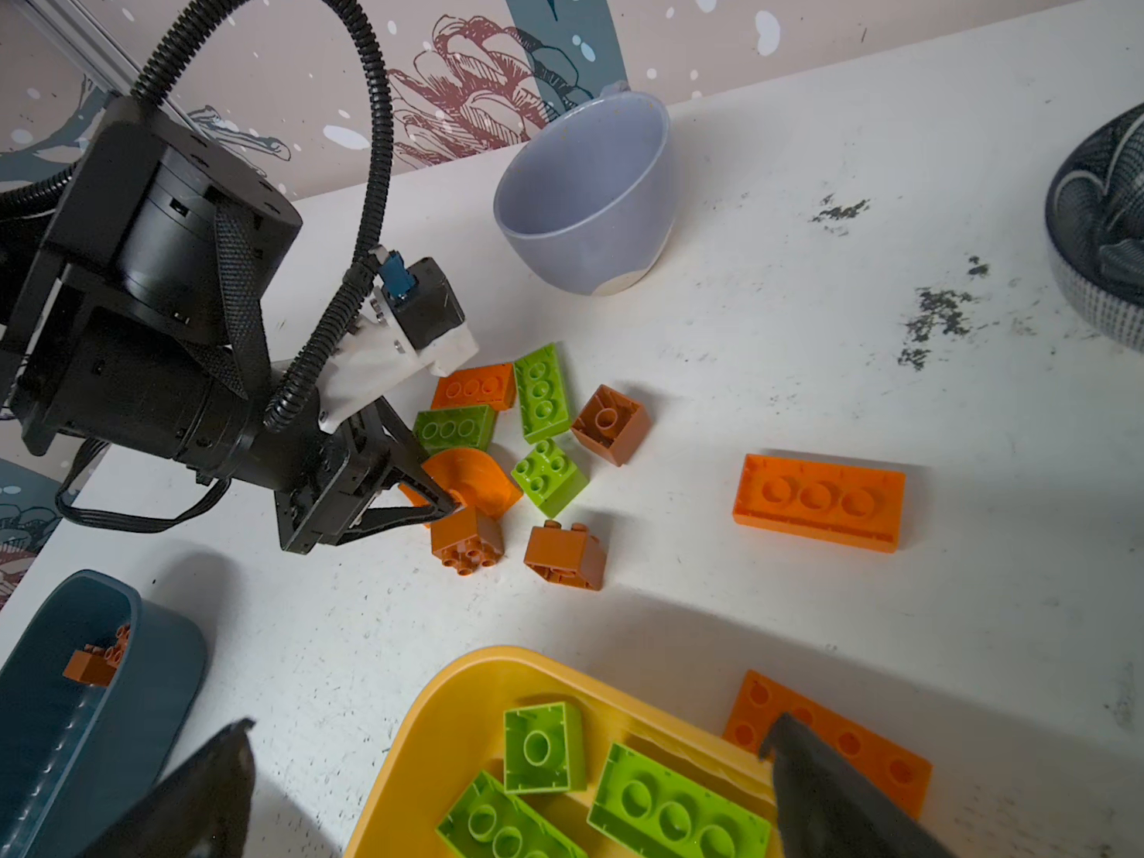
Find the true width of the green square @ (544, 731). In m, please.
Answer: Around 0.036 m
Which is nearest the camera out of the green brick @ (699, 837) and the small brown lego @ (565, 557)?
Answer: The green brick
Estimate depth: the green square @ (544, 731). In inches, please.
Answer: Around 9.2 in
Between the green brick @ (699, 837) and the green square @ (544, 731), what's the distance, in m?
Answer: Around 0.070 m
